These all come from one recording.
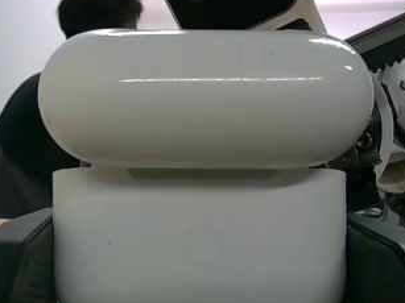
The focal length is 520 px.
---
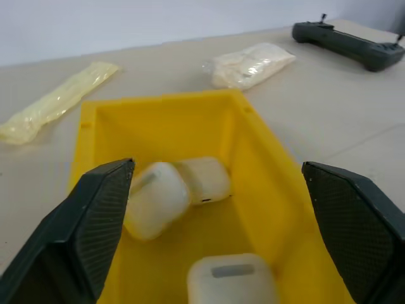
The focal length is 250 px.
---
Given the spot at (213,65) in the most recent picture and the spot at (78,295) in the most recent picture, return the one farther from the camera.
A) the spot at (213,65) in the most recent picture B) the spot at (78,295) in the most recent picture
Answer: A
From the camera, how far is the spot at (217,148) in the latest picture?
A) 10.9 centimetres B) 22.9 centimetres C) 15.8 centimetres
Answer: B
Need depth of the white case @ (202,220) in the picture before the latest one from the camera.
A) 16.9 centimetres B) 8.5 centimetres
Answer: B
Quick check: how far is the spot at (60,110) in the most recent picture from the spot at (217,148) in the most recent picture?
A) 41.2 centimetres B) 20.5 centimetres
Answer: B
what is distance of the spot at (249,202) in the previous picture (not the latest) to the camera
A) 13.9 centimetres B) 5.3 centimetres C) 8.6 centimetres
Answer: C
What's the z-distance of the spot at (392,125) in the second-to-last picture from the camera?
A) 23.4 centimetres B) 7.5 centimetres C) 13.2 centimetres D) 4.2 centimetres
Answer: A
